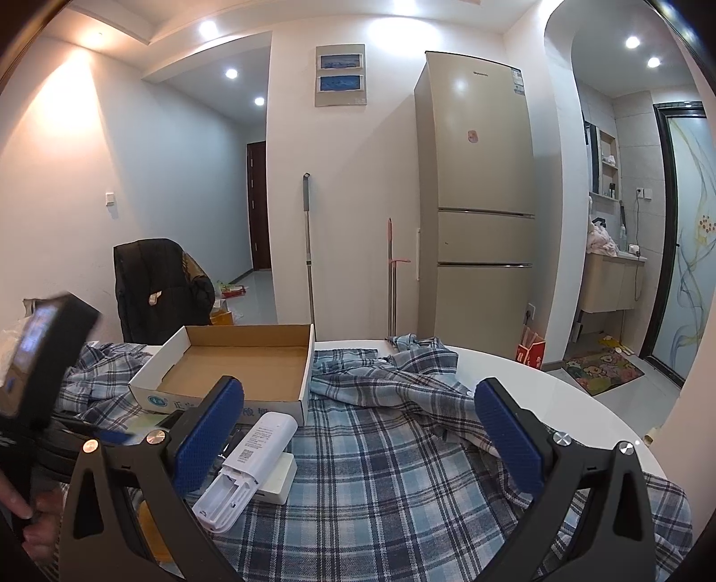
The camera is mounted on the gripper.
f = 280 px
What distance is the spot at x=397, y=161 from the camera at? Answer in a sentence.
The spot at x=397, y=161 sits 1.50 meters from the camera.

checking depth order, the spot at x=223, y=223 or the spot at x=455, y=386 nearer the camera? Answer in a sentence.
The nearer to the camera, of the spot at x=223, y=223 and the spot at x=455, y=386, is the spot at x=455, y=386.

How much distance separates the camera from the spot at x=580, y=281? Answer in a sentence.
In this image, the depth of the spot at x=580, y=281 is roughly 1.27 meters.

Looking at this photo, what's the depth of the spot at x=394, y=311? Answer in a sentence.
In camera coordinates, the spot at x=394, y=311 has a depth of 1.52 meters.

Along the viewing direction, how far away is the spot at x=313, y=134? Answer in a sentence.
From the viewpoint of this photo, the spot at x=313, y=134 is 1.46 meters away.

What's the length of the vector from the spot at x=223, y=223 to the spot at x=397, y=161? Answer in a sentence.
A straight line from the spot at x=223, y=223 to the spot at x=397, y=161 would be 2.68 meters long.

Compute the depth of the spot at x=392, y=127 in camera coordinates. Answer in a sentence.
The range from the camera to the spot at x=392, y=127 is 1.43 meters.

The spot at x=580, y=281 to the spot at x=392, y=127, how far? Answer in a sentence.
The distance separating the spot at x=580, y=281 and the spot at x=392, y=127 is roughly 1.49 meters.

